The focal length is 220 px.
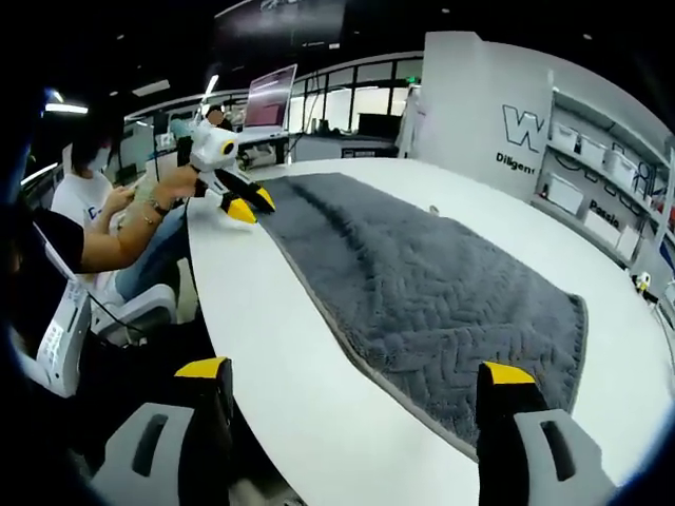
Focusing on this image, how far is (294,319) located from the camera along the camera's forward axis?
191mm

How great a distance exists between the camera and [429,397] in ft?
0.43

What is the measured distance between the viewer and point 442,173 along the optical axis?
922 millimetres

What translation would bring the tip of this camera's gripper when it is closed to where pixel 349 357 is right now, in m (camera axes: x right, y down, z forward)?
(-0.011, 0.020, 0.037)

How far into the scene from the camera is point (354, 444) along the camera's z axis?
0.351 feet

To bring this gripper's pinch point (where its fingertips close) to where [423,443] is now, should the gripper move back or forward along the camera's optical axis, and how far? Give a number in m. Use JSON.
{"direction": "back", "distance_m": 0.021}

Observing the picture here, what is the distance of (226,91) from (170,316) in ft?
21.24

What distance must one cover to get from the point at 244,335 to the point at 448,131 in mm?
2975

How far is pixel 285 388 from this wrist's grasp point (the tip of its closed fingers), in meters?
0.07

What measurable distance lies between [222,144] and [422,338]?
14.83 inches

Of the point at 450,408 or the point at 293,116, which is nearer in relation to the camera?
the point at 450,408

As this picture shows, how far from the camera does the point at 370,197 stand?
45.7cm

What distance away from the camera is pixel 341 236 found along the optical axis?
30.4cm

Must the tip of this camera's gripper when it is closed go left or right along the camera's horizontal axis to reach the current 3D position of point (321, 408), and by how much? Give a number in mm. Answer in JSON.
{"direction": "left", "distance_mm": 31}

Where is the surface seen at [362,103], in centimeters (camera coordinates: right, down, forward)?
(25.0, -319.0, 367.4)

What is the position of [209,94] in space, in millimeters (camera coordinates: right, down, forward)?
(-3717, -4447, 3735)

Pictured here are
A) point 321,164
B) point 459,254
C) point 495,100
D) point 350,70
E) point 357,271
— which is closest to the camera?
point 357,271

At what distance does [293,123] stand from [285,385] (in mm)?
6735

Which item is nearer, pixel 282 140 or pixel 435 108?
pixel 282 140

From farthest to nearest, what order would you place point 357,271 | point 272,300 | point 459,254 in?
point 459,254 → point 357,271 → point 272,300

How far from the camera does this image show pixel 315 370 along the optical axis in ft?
0.50

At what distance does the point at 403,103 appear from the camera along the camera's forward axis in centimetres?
309.1

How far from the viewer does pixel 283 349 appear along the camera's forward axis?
164 mm

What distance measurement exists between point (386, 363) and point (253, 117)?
0.92 meters

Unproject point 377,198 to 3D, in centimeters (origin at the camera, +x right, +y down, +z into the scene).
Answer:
(5.7, -13.2, 45.1)

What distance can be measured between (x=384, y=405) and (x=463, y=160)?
9.510 feet

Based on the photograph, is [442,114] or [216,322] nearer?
[216,322]
